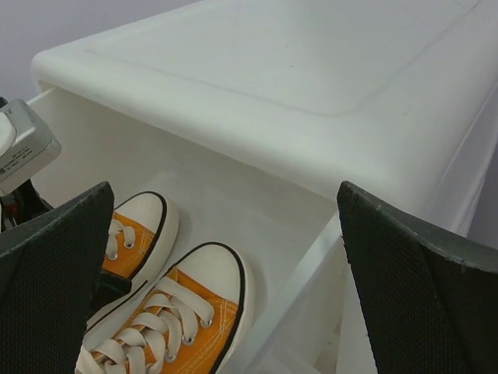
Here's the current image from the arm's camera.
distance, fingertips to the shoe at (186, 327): 16.3 centimeters
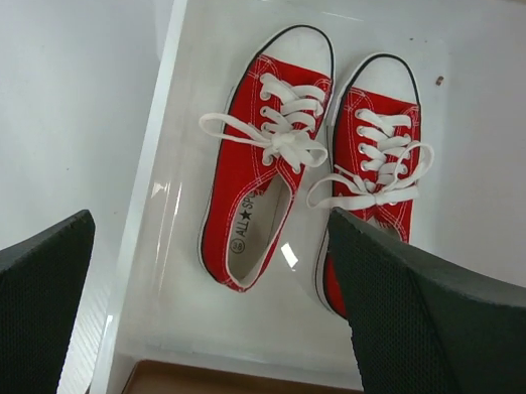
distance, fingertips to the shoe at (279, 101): 21.4 centimeters
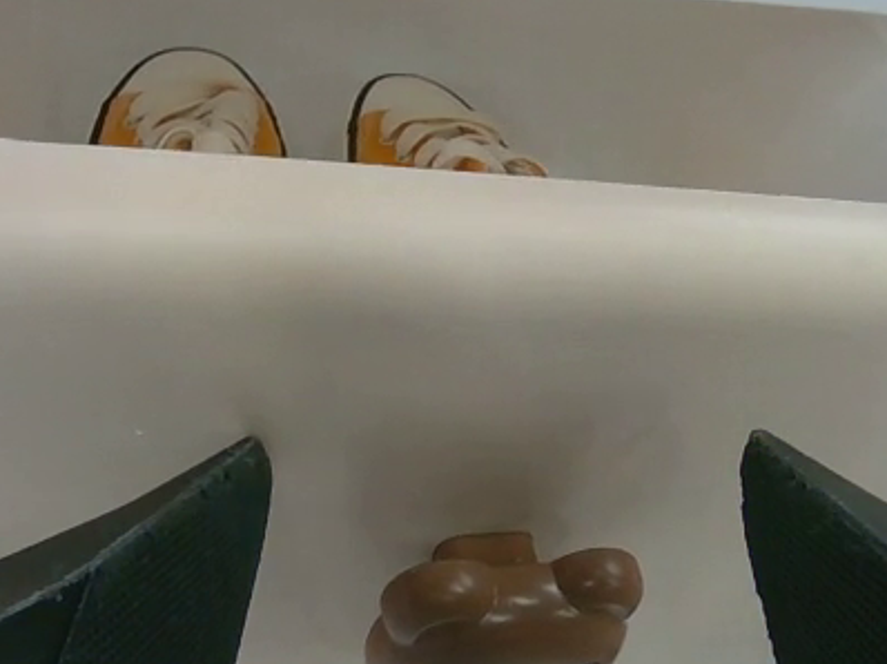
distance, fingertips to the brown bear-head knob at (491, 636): 3.4 centimeters
